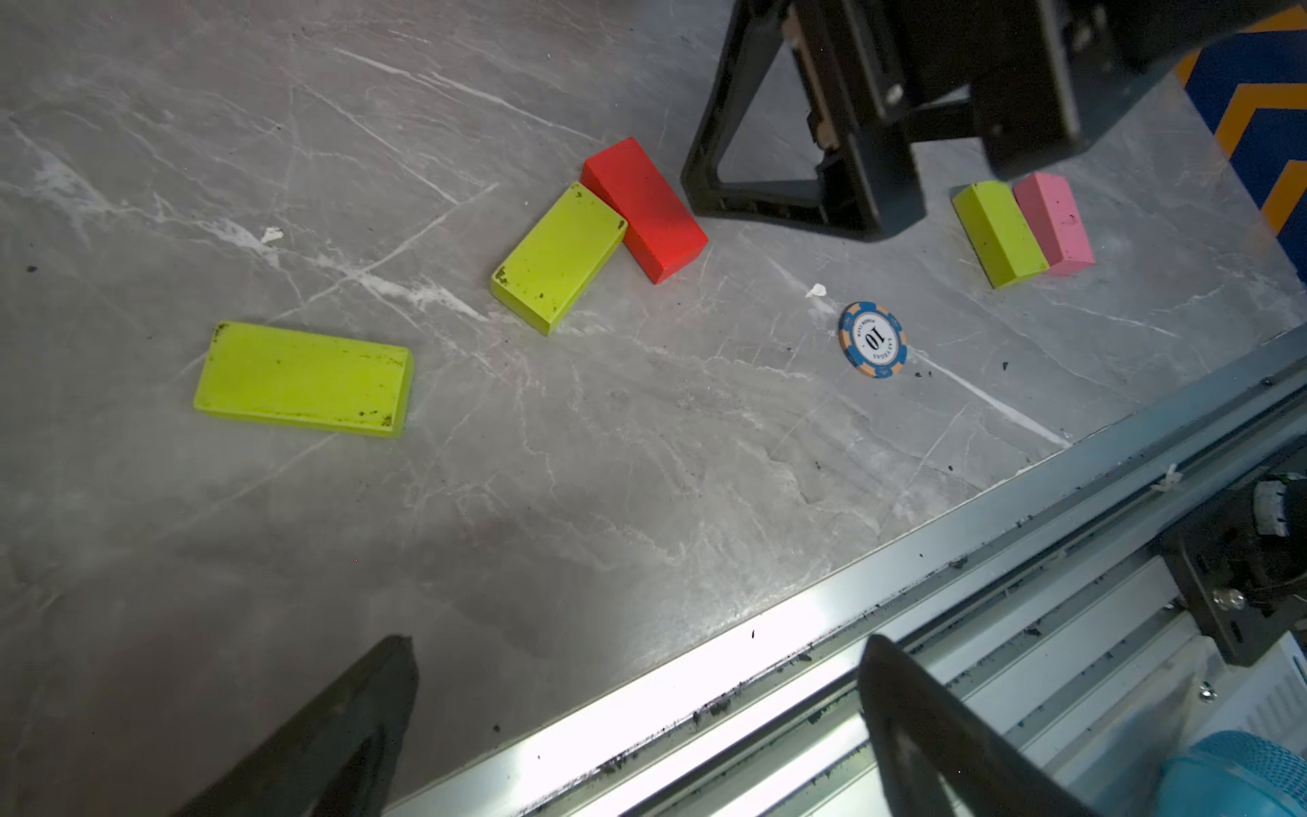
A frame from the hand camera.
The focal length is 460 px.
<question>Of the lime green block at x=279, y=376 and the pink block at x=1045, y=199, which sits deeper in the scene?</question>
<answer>pink block</answer>
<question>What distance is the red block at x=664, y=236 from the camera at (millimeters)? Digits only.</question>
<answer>211</answer>
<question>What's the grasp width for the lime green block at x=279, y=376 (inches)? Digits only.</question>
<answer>1.2</answer>
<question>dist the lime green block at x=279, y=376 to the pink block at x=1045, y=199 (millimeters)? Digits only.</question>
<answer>419</answer>
